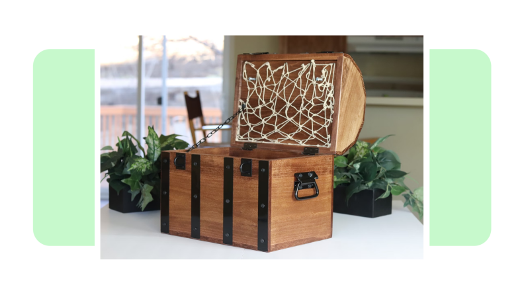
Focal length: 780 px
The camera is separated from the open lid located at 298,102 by 227 centimetres.
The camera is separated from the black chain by 233 centimetres.
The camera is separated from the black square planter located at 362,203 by 248 centimetres.
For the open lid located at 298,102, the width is 38 centimetres.
